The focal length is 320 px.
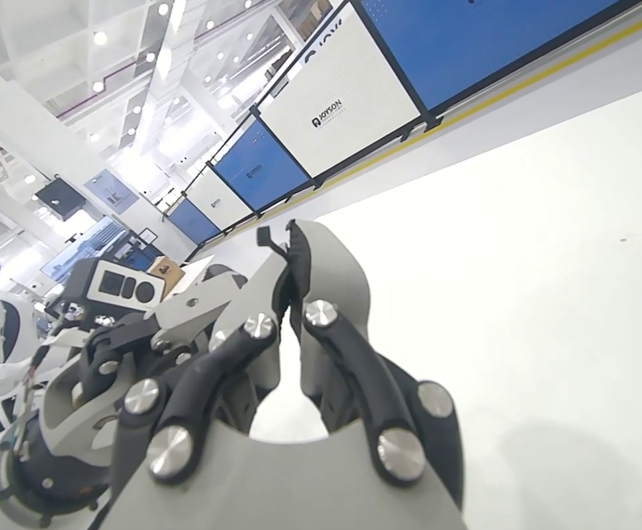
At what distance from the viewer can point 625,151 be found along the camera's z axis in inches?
11.68

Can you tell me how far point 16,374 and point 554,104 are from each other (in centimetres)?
262.9

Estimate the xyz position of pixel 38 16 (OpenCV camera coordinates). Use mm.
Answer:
(-4448, -3919, 4106)

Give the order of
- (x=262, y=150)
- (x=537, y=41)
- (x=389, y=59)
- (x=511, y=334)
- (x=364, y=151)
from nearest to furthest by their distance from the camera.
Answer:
(x=511, y=334) < (x=537, y=41) < (x=389, y=59) < (x=364, y=151) < (x=262, y=150)

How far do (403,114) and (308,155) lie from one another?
38.80 inches

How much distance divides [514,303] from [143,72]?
7.894 meters

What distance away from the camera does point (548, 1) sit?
1599mm

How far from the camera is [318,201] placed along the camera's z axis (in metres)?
2.728

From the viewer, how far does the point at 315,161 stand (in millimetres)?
2965

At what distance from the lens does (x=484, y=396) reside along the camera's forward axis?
238 millimetres

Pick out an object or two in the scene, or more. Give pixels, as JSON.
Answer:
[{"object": "zip tie", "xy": [266, 237]}]

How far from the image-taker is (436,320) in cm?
31.1

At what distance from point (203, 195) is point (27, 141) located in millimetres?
3024

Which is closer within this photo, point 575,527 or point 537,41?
point 575,527

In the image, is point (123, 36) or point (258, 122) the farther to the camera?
point (123, 36)

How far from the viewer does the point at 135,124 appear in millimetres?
5947

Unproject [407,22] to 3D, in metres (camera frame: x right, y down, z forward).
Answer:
(0.549, -1.543, 1.878)

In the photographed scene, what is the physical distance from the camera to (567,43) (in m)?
1.697
